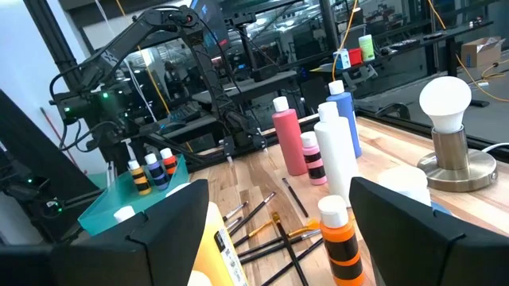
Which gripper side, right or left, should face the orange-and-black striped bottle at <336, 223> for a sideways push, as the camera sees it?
Right

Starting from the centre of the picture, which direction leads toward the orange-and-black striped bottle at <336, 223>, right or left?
Right

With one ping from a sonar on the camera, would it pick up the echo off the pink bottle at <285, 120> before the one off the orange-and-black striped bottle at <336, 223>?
No

